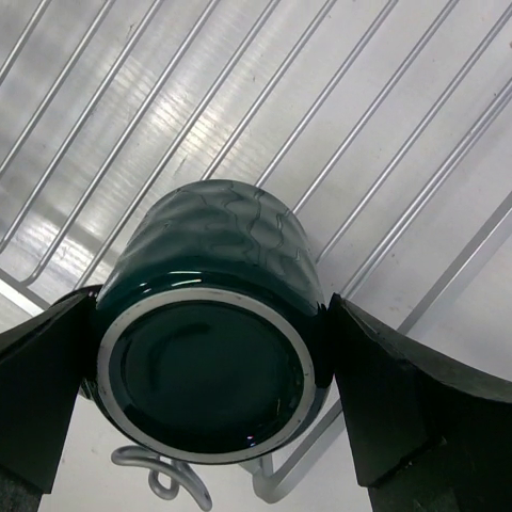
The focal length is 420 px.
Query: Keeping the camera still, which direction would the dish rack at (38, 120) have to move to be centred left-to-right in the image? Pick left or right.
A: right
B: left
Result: A
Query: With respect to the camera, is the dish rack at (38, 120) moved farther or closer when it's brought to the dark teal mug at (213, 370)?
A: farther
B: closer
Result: B
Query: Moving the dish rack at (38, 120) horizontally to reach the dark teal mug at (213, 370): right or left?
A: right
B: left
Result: A
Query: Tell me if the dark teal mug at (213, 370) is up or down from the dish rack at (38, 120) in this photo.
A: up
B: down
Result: B
